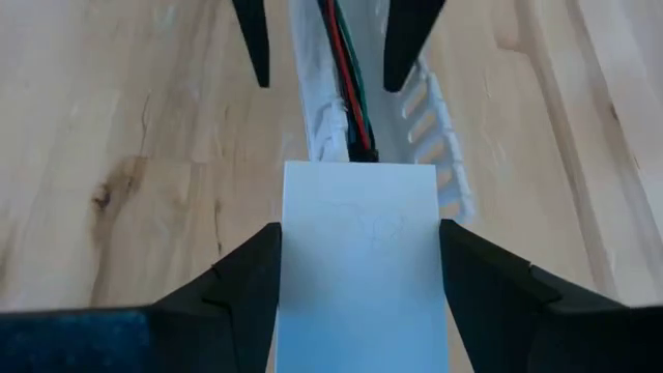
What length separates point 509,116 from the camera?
0.212 m

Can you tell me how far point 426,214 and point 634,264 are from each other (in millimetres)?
183

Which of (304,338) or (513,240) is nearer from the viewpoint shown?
(304,338)

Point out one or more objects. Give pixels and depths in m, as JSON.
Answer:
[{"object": "flat white plastic cover strip", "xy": [361, 270], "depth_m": 0.086}]

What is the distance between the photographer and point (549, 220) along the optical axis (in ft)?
0.624

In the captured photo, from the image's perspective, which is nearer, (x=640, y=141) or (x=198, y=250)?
(x=198, y=250)

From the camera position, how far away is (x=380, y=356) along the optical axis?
0.084 meters

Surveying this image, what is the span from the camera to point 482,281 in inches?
3.00

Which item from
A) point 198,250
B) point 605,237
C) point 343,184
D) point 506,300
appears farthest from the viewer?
point 605,237

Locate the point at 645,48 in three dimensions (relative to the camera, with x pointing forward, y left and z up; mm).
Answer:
(269, -255, 111)

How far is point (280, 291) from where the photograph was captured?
0.286 feet

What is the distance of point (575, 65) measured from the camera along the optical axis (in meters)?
0.243

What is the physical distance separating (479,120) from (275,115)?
0.123m

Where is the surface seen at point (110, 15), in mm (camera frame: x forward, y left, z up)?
(175, 114, 90)

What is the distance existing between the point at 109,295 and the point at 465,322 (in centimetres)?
13.0

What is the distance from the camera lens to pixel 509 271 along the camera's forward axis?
74 mm

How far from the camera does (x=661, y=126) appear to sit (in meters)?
0.239
